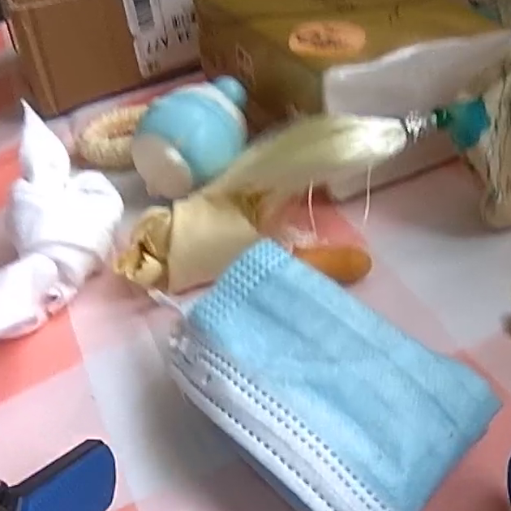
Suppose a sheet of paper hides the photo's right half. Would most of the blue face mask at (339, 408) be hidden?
yes
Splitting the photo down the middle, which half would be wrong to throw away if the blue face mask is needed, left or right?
right
